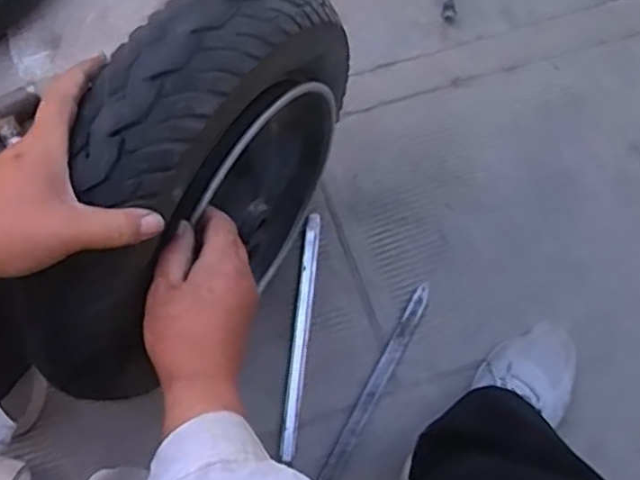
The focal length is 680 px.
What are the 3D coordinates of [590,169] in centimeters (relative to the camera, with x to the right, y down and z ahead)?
(33.1, -8.6, 83.8)

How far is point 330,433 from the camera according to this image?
742 millimetres

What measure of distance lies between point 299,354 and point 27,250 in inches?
17.10

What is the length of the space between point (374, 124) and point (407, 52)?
0.370ft

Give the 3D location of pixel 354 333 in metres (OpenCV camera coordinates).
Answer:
(0.039, 0.107, 0.776)

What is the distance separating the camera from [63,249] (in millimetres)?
385

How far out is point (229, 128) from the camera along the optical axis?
0.480m

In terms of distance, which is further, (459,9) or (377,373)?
(459,9)

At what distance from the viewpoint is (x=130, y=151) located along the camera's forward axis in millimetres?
405

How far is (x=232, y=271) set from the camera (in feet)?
1.423

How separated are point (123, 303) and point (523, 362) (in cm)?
44.5

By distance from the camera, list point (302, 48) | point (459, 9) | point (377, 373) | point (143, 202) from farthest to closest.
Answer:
point (459, 9) → point (377, 373) → point (302, 48) → point (143, 202)

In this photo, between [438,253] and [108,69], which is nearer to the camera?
[108,69]

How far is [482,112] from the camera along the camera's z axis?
0.849 meters

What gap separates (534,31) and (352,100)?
0.863ft

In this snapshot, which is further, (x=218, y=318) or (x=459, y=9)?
(x=459, y=9)

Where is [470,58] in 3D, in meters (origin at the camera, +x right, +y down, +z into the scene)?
(0.194, -0.235, 0.877)

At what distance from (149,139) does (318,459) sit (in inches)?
17.79

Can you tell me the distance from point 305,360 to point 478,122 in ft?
1.184

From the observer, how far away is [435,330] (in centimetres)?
77.7

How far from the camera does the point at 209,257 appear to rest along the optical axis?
0.434 meters

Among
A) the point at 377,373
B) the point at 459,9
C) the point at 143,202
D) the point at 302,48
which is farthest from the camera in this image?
the point at 459,9

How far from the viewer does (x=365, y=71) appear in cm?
86.7
